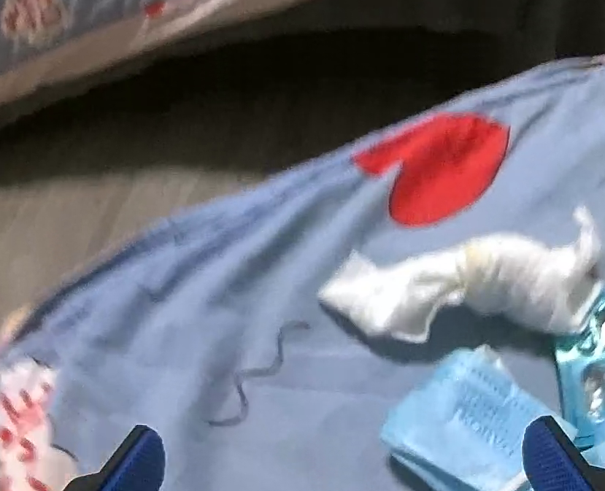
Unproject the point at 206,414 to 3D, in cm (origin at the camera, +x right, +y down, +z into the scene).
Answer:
(-4.3, 7.2, 18.3)

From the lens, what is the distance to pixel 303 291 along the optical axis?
8.03 inches

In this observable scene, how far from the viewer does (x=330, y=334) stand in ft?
0.634

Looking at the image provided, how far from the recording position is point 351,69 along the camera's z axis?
70.2 centimetres

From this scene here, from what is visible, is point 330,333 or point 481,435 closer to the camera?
point 481,435

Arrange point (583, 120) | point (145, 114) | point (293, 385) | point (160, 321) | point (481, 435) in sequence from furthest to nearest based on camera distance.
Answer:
point (145, 114)
point (583, 120)
point (160, 321)
point (293, 385)
point (481, 435)

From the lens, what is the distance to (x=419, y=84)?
0.652m

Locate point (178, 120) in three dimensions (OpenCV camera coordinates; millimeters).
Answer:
(-213, -216, 731)

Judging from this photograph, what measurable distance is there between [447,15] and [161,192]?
1.488 feet

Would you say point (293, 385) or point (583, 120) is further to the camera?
point (583, 120)

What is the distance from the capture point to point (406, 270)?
0.180 meters

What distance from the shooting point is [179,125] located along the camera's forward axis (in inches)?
28.46

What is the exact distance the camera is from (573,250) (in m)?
0.163

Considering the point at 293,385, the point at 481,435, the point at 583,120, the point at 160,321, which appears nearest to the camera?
the point at 481,435

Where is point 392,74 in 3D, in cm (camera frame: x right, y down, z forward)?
(13.8, -27.9, 67.8)

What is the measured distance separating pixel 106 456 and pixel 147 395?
0.118 ft

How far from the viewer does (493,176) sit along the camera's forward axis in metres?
0.222

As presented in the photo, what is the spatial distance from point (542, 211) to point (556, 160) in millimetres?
39

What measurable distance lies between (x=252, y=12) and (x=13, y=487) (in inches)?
19.32

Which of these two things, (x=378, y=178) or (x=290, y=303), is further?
(x=378, y=178)

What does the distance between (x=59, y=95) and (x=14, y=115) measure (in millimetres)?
169

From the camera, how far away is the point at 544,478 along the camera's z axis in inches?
3.36

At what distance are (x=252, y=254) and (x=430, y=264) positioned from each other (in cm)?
8.5
